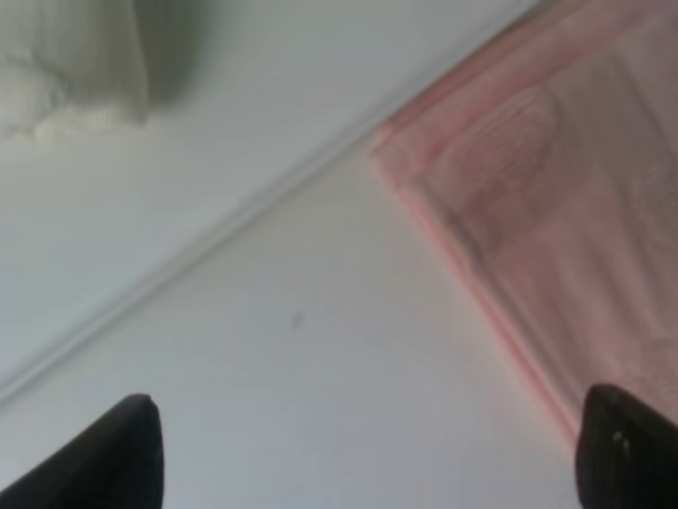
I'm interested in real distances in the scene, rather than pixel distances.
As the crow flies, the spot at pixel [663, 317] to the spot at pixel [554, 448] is 5.4 cm.
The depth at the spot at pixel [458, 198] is 19.9 cm.
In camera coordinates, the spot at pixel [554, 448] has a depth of 21.0 cm.
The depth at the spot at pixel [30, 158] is 20.1 cm.
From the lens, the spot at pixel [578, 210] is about 20.0 cm away.
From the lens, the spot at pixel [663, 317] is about 20.6 cm away.
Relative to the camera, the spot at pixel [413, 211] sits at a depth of 20.4 cm.
